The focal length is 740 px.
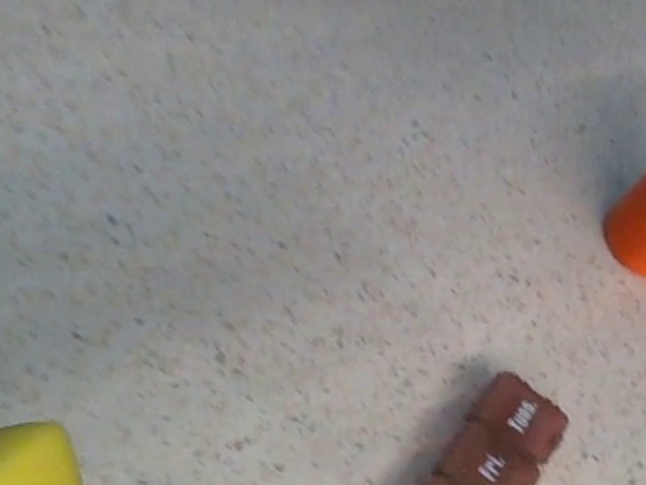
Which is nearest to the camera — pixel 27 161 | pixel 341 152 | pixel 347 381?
pixel 347 381

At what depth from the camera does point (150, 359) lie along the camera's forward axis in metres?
0.34

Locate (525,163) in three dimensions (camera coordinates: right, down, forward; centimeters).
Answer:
(11.8, -4.6, 41.7)

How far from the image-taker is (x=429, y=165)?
0.41m

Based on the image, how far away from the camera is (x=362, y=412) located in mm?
339

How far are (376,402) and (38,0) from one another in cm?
27.8

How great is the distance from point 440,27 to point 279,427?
0.27 m

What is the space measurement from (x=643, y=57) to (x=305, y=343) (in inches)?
12.28

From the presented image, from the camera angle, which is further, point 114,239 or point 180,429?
point 114,239

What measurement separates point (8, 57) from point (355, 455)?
0.861 ft

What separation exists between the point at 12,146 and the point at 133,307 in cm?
10.1

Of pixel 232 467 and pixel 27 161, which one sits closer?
pixel 232 467

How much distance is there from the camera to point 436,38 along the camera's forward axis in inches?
17.69

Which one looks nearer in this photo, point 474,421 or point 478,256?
point 474,421

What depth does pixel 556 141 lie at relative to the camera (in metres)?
0.43

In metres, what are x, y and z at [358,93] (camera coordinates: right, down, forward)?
(0.021, -0.085, 0.420)

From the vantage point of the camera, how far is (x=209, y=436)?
0.32 meters

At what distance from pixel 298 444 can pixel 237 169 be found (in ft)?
0.46

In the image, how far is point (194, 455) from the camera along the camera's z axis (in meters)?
0.32

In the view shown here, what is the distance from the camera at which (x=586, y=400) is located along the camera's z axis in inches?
14.05

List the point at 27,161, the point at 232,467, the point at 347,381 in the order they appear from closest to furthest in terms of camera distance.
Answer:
the point at 232,467 → the point at 347,381 → the point at 27,161

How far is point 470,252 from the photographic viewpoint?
38.4 cm

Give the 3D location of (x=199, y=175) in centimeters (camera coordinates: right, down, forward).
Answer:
(-6.0, -3.4, 38.0)
